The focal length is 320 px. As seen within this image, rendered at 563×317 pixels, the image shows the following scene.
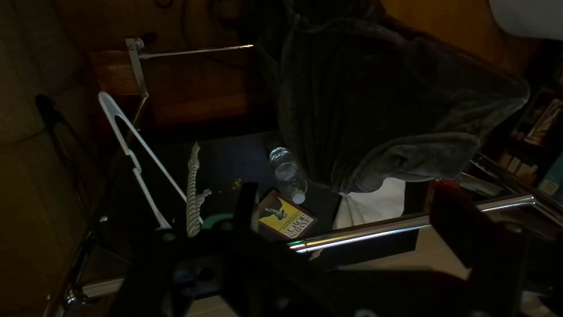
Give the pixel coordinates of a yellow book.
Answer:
(286, 218)

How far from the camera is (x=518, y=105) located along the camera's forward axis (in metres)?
0.572

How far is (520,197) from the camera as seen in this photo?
0.517 metres

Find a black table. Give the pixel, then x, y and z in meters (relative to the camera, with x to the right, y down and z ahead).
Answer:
[228,167], at (-0.140, 0.020, 0.832)

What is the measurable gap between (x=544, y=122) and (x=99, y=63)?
1810 mm

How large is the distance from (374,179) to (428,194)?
51.8cm

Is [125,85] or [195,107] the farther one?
[195,107]

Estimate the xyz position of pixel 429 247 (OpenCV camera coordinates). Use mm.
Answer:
(768, 460, 1690)

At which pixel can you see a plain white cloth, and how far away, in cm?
(373, 203), 90.9 cm

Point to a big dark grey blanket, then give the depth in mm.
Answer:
(386, 97), 722 mm

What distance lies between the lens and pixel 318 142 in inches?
28.31

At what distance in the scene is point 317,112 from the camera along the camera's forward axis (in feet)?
2.567

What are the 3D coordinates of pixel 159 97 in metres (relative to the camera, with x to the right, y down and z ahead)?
(-0.428, -0.217, 1.119)

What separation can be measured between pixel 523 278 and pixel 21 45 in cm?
95.5

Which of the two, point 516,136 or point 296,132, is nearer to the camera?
point 296,132

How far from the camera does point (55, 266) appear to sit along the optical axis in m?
0.841

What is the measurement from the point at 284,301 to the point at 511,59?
5.592 ft

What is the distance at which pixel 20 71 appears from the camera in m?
0.708

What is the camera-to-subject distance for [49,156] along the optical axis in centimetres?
76.5

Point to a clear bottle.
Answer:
[288,171]

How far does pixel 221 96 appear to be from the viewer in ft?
3.843

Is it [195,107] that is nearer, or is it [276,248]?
[276,248]
